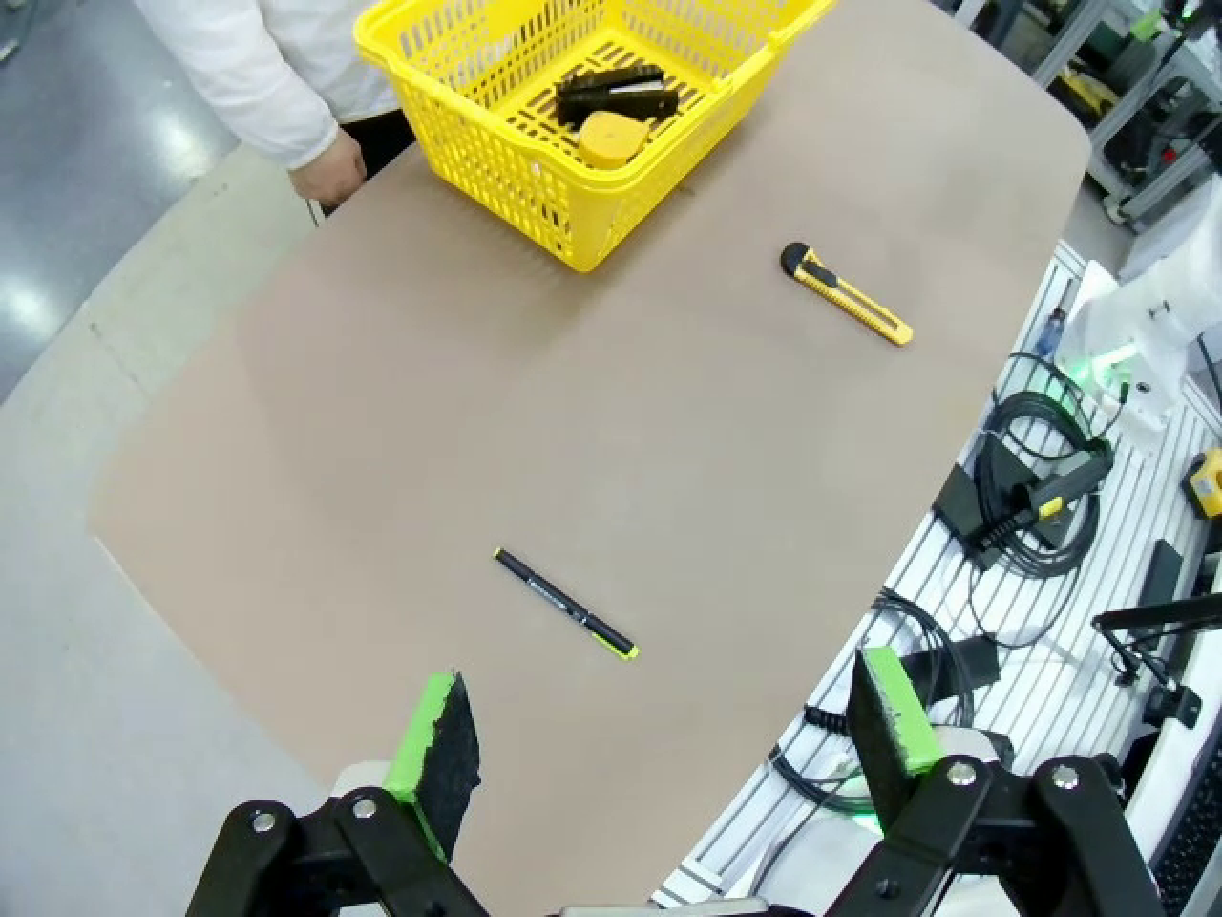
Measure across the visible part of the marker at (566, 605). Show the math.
Physical size ≈ 13.2 cm
Edges: (495, 554), (634, 655)
Size in pixels = √((634 - 495)² + (655 - 554)²) = 172 px
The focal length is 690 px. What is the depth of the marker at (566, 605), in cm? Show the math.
Depth = focal length × physical size / size in pixels = 690 × 13.2 / 172 = 53.0 cm
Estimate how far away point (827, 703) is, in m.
0.669
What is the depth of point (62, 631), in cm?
125.7
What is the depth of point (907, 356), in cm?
61.0
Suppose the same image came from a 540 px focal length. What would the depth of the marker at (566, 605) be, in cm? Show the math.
Depth = focal length × physical size / size in pixels = 540 × 13.2 / 172 = 41.4 cm
